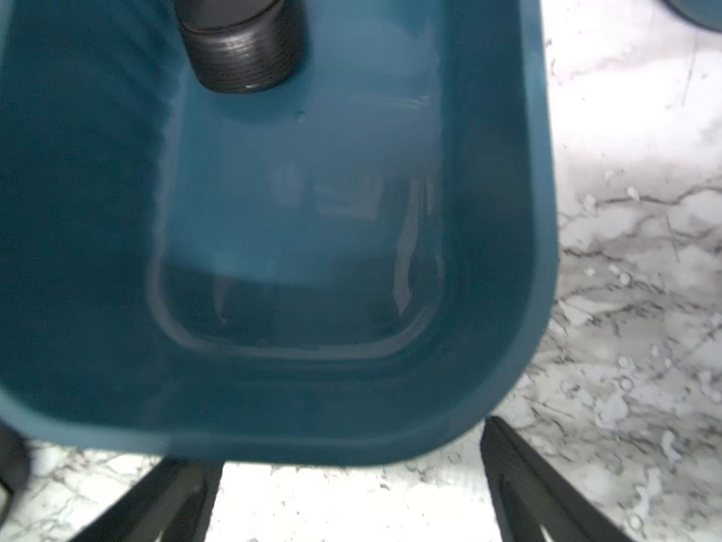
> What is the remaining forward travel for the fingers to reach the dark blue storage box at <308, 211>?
Estimated 3.0 inches.
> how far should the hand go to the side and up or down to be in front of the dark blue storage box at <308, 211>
Shift 1.0 inches left and 1.8 inches up.
